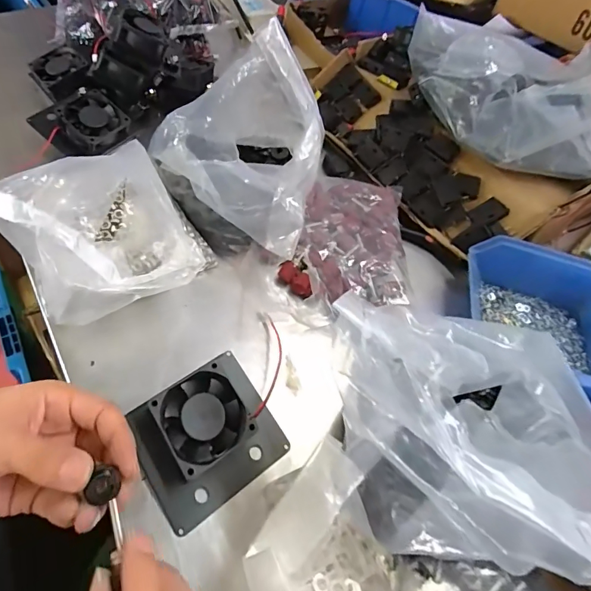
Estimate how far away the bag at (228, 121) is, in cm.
39.2
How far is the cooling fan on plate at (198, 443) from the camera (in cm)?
30.4
